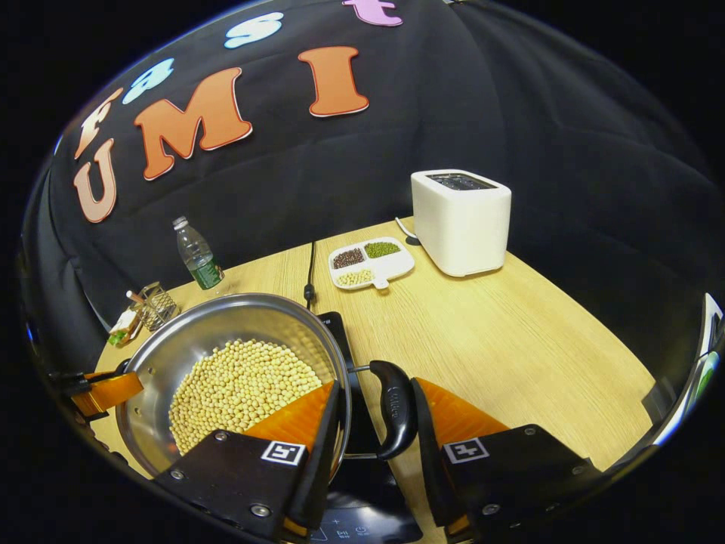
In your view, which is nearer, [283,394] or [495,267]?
[283,394]

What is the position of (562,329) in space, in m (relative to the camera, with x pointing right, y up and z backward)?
(0.279, -0.089, -0.241)

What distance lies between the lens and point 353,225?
732 mm

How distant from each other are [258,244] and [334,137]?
422 mm

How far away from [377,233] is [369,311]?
304 millimetres

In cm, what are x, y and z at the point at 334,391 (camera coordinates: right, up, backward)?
(-1.7, -7.8, -12.4)

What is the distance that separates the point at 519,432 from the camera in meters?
0.057

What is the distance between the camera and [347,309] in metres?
0.394

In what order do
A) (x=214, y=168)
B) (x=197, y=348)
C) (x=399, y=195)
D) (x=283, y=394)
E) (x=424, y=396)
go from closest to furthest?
(x=424, y=396) < (x=283, y=394) < (x=197, y=348) < (x=214, y=168) < (x=399, y=195)

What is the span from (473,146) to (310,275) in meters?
0.675

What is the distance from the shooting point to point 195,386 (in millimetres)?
195

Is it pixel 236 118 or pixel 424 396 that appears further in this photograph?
pixel 236 118

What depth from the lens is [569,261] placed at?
22.93 inches

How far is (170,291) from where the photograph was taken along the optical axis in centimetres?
63.7

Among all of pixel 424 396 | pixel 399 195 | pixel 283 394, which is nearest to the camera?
pixel 424 396

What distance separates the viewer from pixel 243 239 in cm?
66.9

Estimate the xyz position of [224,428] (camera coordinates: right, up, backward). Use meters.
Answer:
(-0.132, -0.163, -0.151)

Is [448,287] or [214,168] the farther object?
[214,168]

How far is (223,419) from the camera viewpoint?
0.160 m

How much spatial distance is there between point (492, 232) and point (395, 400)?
1.002 feet

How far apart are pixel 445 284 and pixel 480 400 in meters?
0.227

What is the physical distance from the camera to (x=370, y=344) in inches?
12.49

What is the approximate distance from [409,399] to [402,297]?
0.275 meters
